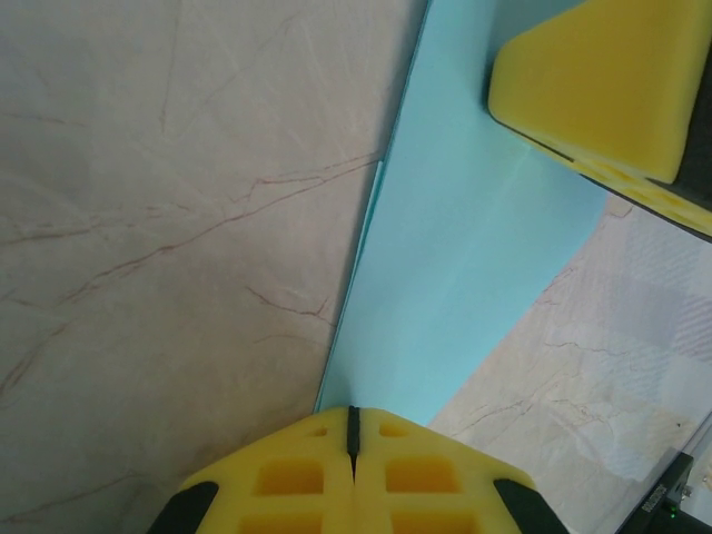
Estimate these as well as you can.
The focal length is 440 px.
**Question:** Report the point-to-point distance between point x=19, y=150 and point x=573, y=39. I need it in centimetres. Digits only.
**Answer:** 8.6

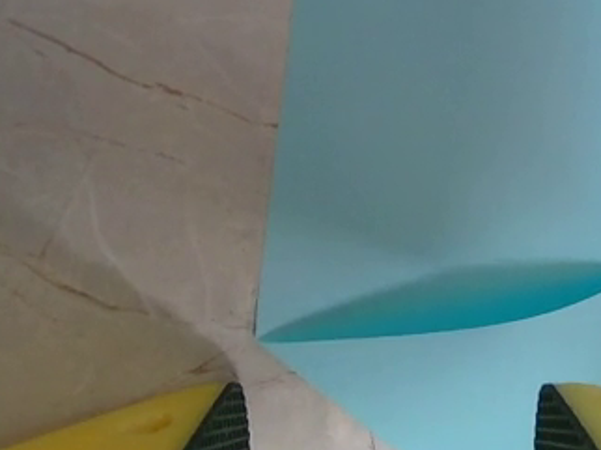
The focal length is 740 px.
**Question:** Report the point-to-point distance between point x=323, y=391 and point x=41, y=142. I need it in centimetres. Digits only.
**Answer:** 5.4

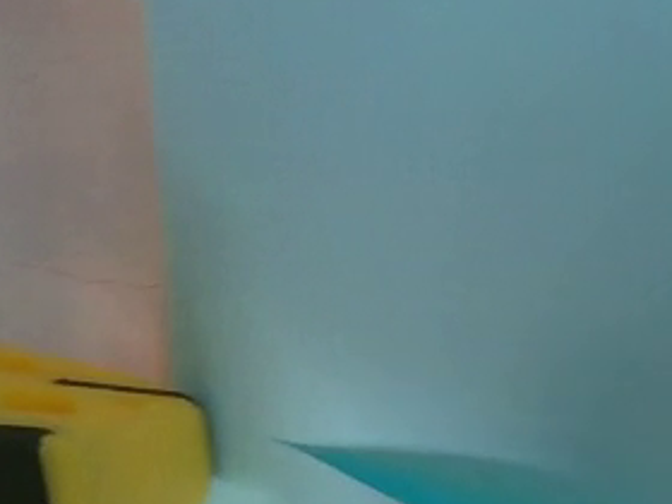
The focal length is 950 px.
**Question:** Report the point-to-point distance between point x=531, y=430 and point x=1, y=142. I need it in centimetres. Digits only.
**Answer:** 10.8

